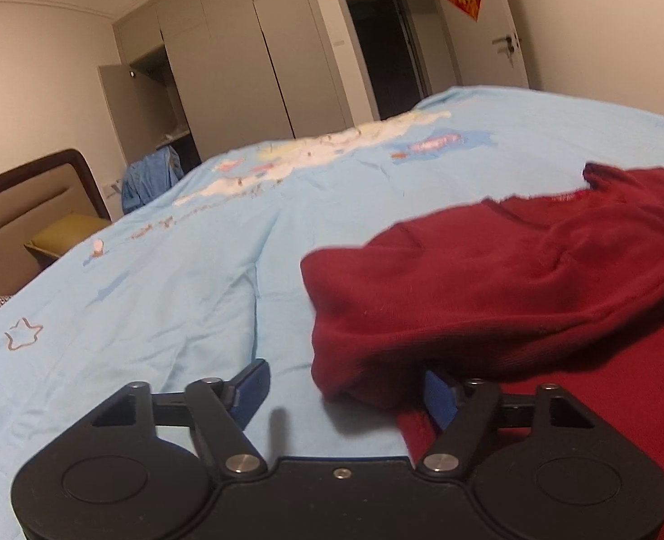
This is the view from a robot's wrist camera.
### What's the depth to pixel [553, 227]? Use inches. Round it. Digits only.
9

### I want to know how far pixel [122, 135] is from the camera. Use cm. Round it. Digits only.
226

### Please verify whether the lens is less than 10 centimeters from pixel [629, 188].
no

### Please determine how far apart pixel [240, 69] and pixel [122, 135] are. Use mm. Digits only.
1105

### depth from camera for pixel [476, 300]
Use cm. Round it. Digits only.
17

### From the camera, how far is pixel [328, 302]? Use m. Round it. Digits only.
0.19

